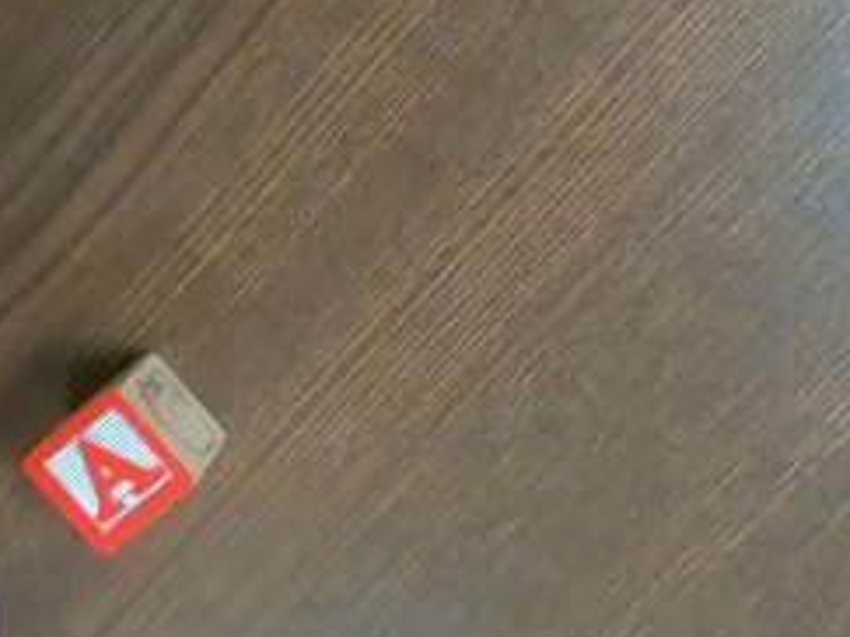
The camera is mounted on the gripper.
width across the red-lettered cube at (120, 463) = 3.9 centimetres
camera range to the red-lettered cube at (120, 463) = 26.3 centimetres
